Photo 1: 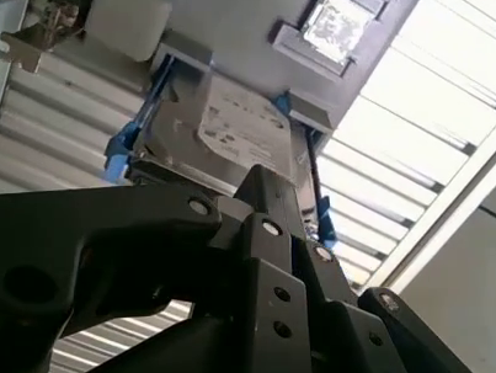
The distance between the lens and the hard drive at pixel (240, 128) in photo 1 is 28.8cm.
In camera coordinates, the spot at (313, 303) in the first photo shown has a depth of 10.4cm.
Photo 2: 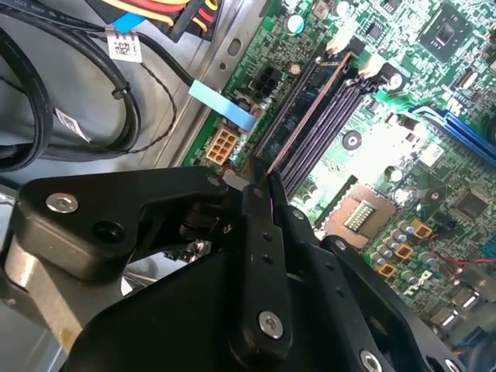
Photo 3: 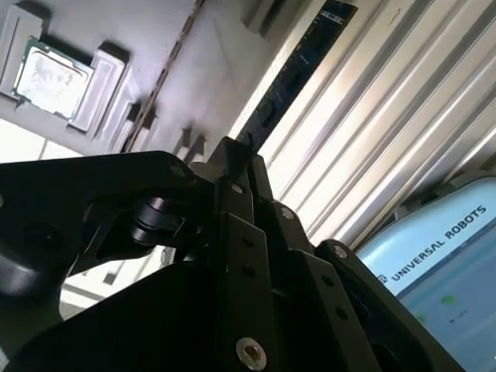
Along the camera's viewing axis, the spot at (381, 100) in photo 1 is 36.6cm out.
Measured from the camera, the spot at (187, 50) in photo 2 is 16.3cm away.
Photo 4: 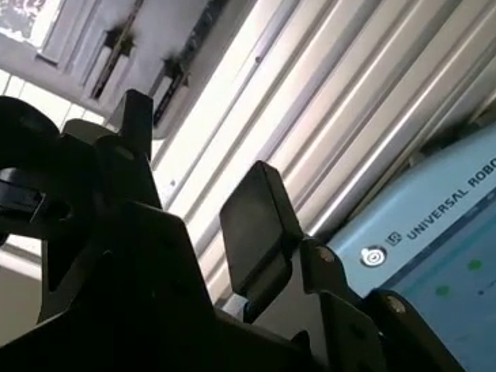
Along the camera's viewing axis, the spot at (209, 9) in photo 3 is 21.6cm out.
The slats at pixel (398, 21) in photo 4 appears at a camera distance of 31.5cm.
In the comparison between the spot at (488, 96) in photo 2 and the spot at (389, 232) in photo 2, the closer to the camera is the spot at (488, 96) in photo 2.
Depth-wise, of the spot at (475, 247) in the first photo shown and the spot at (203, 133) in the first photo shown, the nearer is the spot at (203, 133) in the first photo shown.
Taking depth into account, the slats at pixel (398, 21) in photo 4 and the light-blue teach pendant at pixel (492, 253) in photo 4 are 16.8cm apart.
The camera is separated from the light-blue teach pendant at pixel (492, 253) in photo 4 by 37.6cm.
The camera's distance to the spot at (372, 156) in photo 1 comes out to 39.0cm.
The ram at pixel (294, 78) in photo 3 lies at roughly 14.1cm from the camera.
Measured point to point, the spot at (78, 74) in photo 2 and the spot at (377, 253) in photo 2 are 21.9cm apart.
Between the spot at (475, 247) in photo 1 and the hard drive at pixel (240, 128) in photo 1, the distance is 121.7cm.
